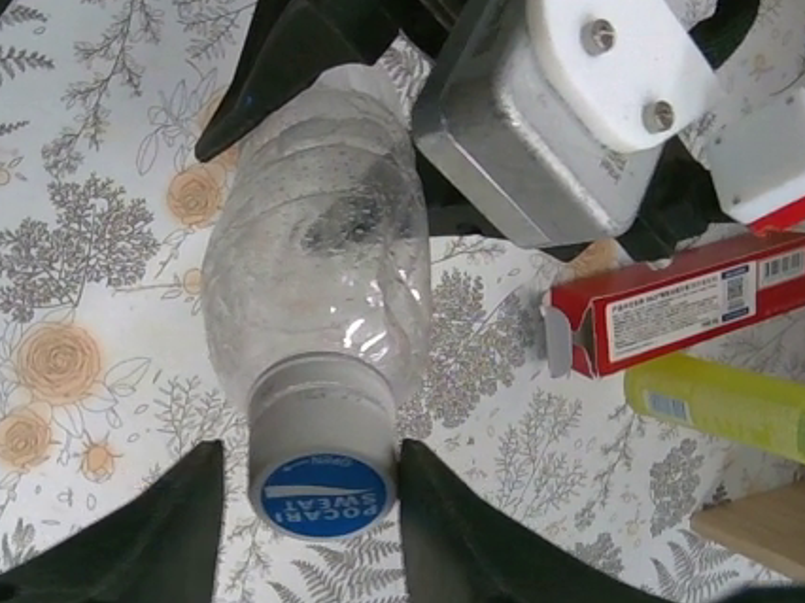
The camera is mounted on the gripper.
Operator: If the camera were level and pointing due south, would the red carton located at <615, 320> be toward the west or east?
a. east
b. west
Robot: b
Operator: Which vertical rule-of-thirds line is the red carton located at <615, 320> farther from: right or left?
a. left
b. right
Robot: a
